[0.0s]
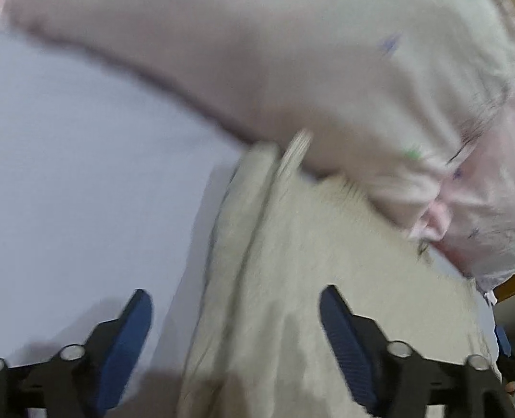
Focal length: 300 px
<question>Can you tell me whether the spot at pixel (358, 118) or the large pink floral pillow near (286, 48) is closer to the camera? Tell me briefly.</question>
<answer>The large pink floral pillow near (286, 48) is in front.</answer>
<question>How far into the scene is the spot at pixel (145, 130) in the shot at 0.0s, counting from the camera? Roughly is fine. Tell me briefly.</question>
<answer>It's 18 cm away.</answer>
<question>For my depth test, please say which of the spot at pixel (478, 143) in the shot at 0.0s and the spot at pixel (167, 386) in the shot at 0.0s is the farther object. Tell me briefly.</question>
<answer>It's the spot at pixel (478, 143) in the shot at 0.0s.</answer>
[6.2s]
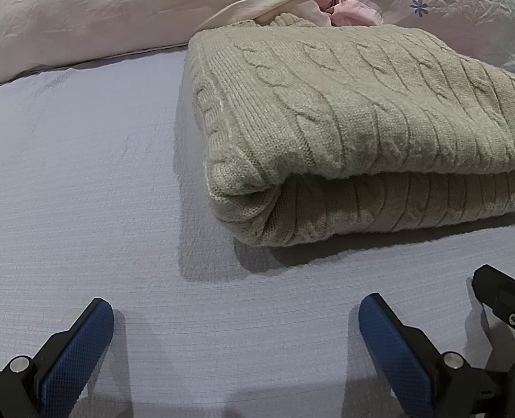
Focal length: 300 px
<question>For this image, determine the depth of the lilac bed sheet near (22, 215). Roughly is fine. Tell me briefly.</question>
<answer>It's 13 cm away.</answer>
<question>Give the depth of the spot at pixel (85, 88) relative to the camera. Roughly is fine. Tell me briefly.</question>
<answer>22 cm from the camera.</answer>
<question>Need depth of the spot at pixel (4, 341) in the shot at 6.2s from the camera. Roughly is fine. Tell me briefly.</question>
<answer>Roughly 9 cm.</answer>
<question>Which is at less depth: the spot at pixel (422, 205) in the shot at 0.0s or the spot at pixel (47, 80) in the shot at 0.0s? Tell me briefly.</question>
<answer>That would be the spot at pixel (47, 80) in the shot at 0.0s.</answer>
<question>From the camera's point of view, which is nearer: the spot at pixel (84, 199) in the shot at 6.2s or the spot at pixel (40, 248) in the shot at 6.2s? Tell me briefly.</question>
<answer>Going with the spot at pixel (40, 248) in the shot at 6.2s.</answer>
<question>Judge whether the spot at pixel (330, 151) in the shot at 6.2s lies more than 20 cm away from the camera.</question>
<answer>No.</answer>
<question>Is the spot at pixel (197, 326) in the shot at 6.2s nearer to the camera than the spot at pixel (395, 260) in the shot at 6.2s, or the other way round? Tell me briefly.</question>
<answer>The nearer one is the spot at pixel (197, 326) in the shot at 6.2s.</answer>
